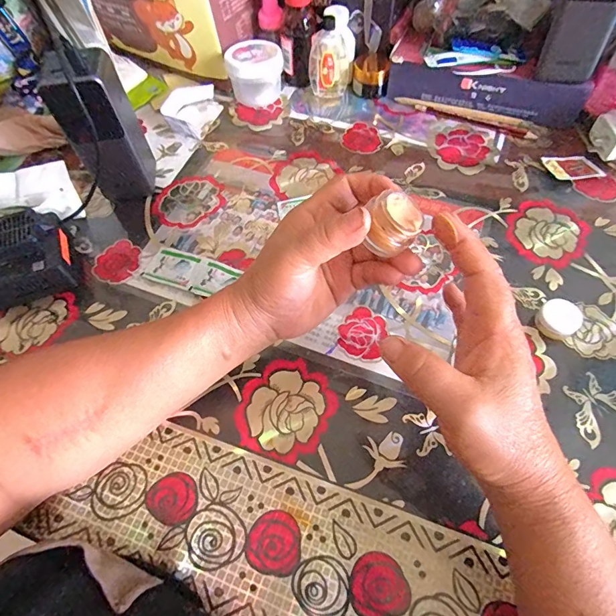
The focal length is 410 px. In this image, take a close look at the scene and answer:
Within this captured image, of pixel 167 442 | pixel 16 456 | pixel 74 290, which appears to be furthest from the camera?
pixel 74 290

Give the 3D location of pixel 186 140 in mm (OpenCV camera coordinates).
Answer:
(-143, -197, 483)

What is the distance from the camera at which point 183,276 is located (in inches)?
14.90

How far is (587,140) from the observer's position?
1.456 feet

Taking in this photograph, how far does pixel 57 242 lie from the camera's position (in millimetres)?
371

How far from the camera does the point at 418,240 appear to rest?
0.393 m

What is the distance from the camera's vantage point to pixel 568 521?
7.53 inches

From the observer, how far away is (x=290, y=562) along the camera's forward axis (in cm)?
26.5

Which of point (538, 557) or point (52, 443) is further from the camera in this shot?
point (52, 443)

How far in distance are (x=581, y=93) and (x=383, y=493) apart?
0.451m

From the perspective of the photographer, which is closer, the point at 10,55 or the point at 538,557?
the point at 538,557

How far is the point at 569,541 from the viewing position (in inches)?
7.45

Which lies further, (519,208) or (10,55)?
(10,55)

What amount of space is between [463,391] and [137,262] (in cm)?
32.4

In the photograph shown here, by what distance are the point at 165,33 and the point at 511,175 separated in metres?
0.428

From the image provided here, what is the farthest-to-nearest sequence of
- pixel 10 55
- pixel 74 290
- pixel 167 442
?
pixel 10 55 → pixel 74 290 → pixel 167 442

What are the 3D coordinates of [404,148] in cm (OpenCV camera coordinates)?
(10.9, -17.9, 46.2)

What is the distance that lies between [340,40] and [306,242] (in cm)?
36.1

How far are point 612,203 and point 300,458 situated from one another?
1.267 ft

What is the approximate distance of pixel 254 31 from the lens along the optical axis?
51.0cm

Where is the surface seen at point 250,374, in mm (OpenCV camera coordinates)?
(-47, 54, 334)

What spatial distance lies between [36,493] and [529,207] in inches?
18.53

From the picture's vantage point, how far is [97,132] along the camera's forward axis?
1.181ft
